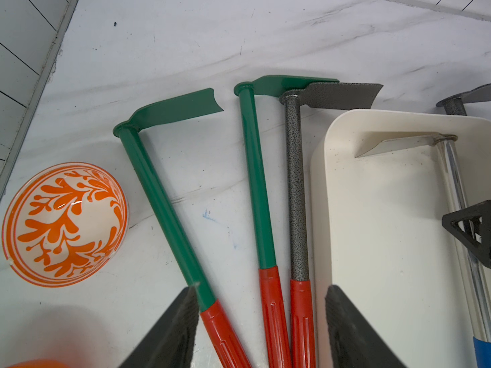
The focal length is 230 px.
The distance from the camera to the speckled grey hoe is 31.3 centimeters.
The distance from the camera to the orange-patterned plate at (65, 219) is 25.6 centimeters.
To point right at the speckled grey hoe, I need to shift 11.5 centimeters right and 3.0 centimeters up.
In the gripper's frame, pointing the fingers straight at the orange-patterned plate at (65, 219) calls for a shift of 21.1 centimeters left and 7.7 centimeters down.
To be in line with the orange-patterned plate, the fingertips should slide 21.1 centimeters left.
